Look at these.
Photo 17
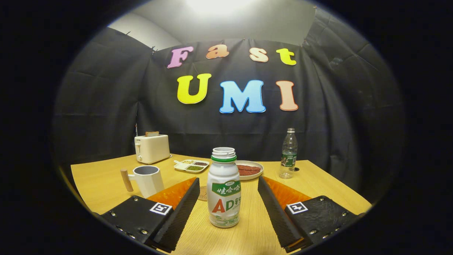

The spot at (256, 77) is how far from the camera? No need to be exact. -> 88cm
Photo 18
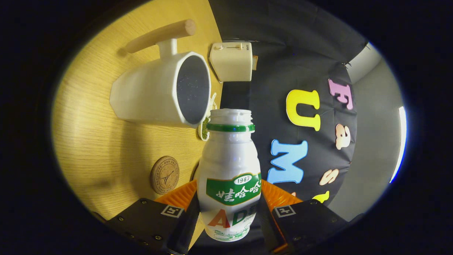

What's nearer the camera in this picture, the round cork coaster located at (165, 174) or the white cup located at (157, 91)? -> the white cup
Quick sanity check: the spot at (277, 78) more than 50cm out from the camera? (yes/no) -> yes
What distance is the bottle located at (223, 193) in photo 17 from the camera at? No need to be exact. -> 15cm
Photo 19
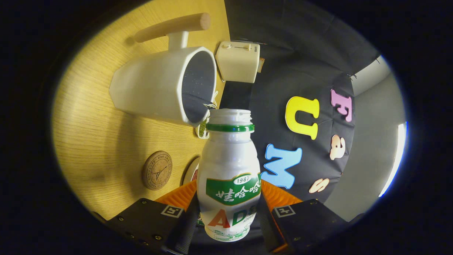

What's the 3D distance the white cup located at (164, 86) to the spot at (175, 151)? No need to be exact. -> 26cm
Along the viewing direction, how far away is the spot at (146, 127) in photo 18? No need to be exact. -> 19cm
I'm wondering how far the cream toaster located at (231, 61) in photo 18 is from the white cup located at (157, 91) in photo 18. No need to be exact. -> 44cm
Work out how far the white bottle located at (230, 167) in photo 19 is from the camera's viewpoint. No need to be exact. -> 8cm
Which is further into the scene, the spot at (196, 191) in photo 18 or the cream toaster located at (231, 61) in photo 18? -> the cream toaster located at (231, 61) in photo 18
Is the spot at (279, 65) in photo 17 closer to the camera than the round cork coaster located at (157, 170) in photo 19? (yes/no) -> no
